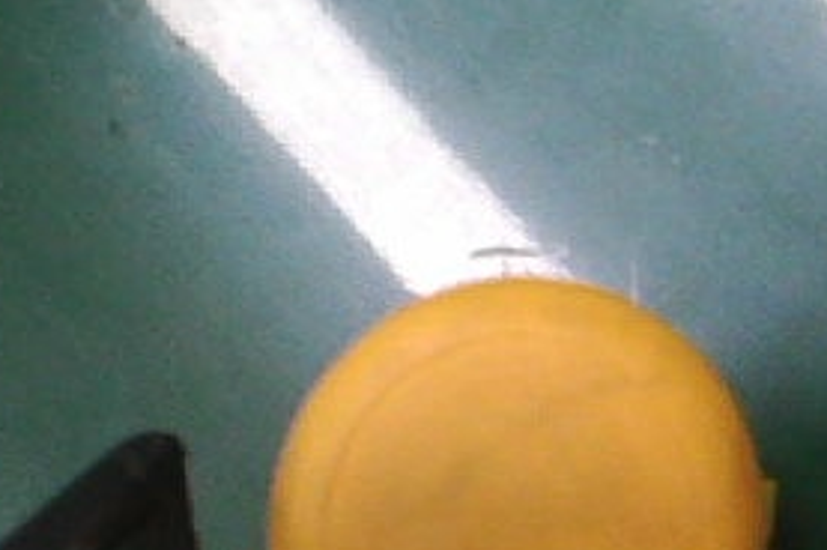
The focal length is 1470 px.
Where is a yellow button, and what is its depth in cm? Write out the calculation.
Pixel: (520, 494)
Opposite edges: (270, 539), (765, 539)
Apparent size = 765 - 270 = 495 px
Physical size ≈ 4.0 cm
Distance from the camera = focal length × physical size / apparent size = 1470 × 4.0 / 495 = 11.9 cm
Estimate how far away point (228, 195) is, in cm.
19.3
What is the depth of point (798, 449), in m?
0.184
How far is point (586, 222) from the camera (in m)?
0.191
